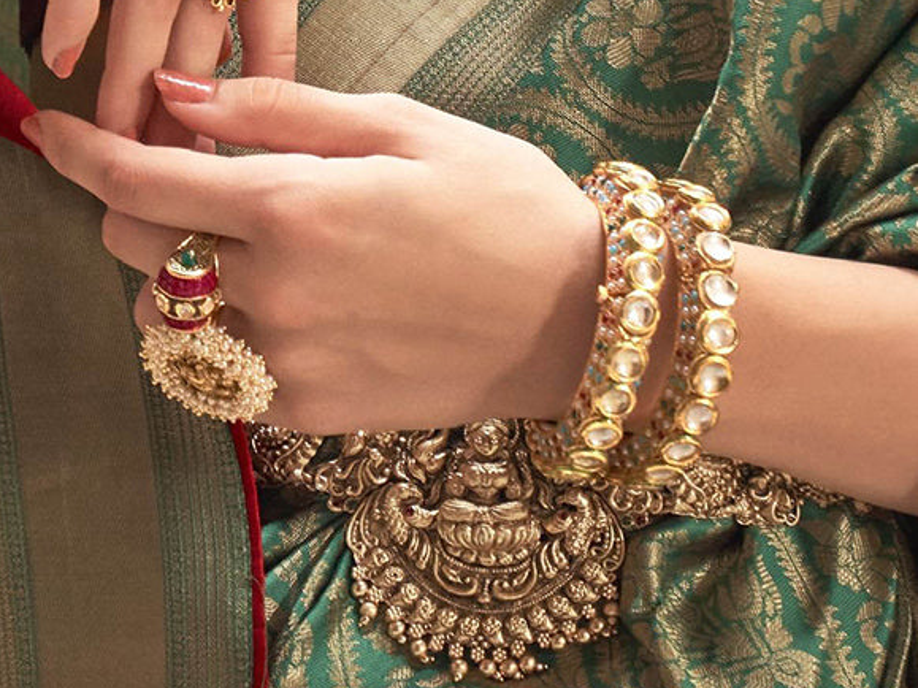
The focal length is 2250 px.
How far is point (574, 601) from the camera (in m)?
0.542
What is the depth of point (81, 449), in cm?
53.7
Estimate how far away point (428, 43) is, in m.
0.544
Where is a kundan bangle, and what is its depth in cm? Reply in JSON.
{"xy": [612, 328], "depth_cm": 47.6}
